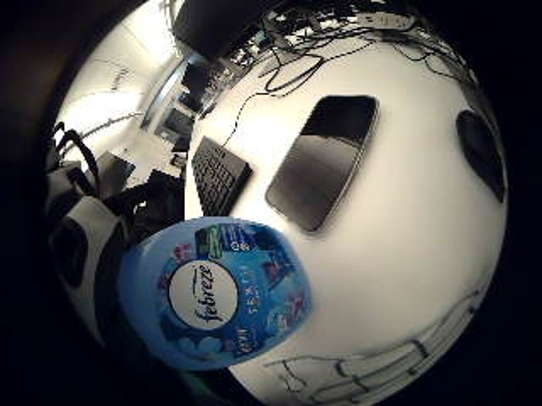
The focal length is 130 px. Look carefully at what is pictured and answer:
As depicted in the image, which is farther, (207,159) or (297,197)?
(207,159)

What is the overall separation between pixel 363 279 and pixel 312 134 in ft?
0.448

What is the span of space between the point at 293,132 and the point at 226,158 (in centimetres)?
11.8

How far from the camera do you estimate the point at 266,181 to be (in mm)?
153

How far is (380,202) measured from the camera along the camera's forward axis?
82 mm

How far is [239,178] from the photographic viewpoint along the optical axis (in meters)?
0.169

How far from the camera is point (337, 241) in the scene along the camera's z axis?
9.2 centimetres

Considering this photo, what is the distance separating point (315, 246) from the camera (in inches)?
3.97

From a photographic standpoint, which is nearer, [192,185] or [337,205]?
[337,205]

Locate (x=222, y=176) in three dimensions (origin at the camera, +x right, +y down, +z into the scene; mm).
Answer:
(-82, -30, 191)

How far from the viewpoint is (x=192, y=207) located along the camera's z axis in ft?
0.906

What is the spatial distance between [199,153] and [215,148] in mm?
103

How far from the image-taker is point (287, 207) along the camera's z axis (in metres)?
0.118

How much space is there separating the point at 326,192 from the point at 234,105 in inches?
13.49

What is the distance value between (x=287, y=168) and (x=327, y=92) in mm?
122

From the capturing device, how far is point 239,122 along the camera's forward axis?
0.791 ft

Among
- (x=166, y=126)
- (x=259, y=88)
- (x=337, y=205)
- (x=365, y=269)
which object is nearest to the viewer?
(x=365, y=269)

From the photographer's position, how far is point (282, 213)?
0.392 feet

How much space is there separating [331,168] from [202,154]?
294mm

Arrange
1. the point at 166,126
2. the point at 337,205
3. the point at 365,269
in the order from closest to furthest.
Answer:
the point at 365,269, the point at 337,205, the point at 166,126

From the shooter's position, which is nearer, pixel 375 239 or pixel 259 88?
pixel 375 239

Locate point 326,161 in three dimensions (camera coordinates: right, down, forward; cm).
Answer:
(4.4, -3.0, 10.5)

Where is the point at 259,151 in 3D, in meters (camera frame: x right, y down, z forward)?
(-0.021, -0.063, 0.175)
